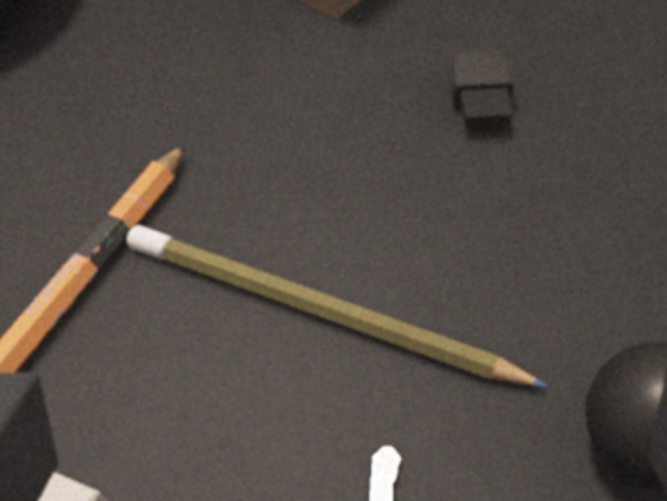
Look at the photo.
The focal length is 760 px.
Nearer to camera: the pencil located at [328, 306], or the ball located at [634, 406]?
The ball is in front.

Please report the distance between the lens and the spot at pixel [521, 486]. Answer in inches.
8.4 inches, roughly.

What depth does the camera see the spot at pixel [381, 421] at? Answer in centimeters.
Roughly 22.9 centimeters from the viewpoint.

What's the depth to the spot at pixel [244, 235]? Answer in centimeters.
27.5 centimeters from the camera.

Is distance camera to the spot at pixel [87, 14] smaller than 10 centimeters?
No.

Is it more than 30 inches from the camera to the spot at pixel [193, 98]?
No.

